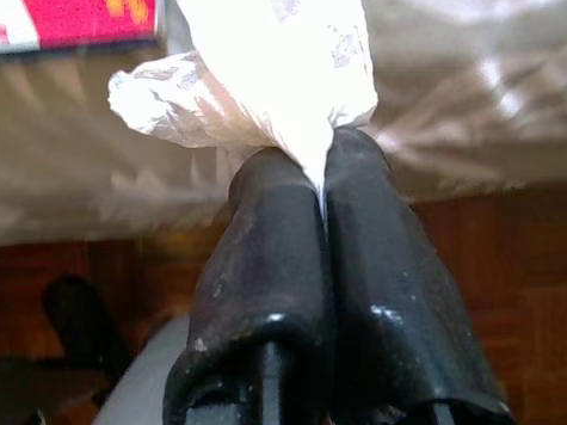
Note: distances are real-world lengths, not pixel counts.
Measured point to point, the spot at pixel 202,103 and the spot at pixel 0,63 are 0.167 m apart.
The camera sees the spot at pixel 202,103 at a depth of 0.098 m.
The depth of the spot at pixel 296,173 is 0.073 m.
